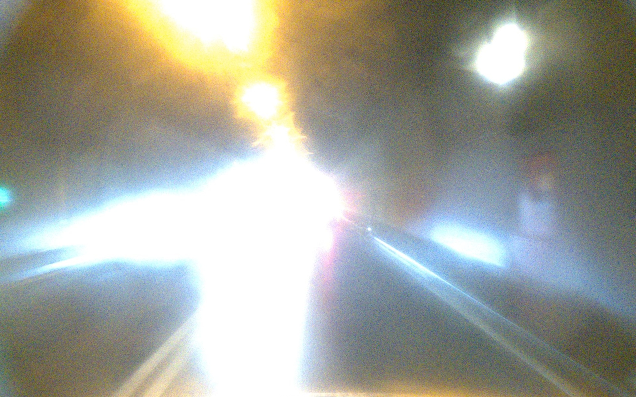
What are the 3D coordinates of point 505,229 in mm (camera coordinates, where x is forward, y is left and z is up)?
(10372, -3537, -636)

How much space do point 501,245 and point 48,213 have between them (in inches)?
420

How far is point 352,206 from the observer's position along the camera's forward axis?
26471mm

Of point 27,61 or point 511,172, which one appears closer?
point 511,172

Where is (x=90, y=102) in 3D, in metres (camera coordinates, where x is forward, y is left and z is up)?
(15.08, 6.56, 2.50)

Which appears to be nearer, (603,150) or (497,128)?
(603,150)

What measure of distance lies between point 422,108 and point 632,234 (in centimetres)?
1101

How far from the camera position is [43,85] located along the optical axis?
12.6 meters

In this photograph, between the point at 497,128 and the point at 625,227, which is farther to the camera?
the point at 497,128

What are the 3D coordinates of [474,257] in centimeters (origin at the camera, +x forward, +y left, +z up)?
(1202, -340, -133)

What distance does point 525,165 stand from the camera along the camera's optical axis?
383 inches

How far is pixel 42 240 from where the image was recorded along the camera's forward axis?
42.2 ft

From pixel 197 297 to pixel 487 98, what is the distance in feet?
24.7

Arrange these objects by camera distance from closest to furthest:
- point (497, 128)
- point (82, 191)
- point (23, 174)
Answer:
point (497, 128)
point (23, 174)
point (82, 191)

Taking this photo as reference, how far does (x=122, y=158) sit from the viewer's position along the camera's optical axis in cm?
1847

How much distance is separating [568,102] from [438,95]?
659 cm

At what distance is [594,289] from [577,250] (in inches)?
30.0

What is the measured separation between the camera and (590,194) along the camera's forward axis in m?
7.36

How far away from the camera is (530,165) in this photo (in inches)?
375

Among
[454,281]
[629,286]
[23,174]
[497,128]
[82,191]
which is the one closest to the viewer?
[629,286]

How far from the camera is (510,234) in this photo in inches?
402

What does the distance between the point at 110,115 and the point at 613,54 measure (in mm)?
14398

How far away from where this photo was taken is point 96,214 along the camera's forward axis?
16.6 m
